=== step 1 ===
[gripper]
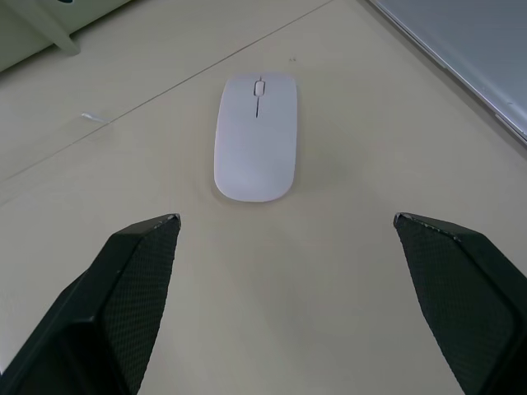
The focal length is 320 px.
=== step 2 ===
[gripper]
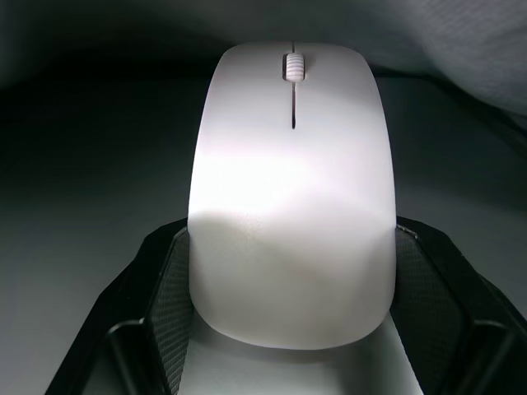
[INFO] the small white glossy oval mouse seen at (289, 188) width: 5.1 cm.
